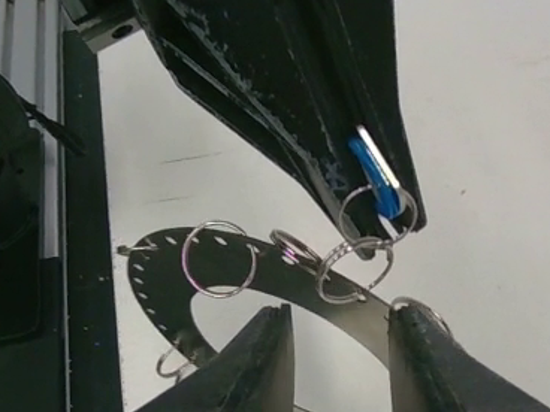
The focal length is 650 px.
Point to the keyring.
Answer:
(148, 278)

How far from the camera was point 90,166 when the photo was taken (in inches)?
21.39

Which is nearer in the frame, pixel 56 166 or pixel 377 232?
pixel 377 232

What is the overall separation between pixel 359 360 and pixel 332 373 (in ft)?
0.066

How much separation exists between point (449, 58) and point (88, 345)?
0.418 m

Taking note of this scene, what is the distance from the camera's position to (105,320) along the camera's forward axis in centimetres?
44.7

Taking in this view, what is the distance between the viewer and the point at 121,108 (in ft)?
1.912

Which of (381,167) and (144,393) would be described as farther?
(144,393)

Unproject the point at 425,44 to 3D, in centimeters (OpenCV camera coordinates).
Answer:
(15.0, -16.0, 63.6)

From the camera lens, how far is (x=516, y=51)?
0.626 metres

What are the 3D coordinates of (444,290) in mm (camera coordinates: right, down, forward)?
(122, 60, 448)

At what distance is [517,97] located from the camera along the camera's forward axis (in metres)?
0.582

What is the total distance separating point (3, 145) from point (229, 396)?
37.5 cm

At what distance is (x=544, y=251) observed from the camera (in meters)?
0.466

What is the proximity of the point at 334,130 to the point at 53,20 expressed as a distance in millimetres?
593

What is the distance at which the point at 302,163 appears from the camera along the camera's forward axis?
0.533 ft

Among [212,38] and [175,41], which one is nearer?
[212,38]

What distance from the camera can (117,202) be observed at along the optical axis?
1.683 ft
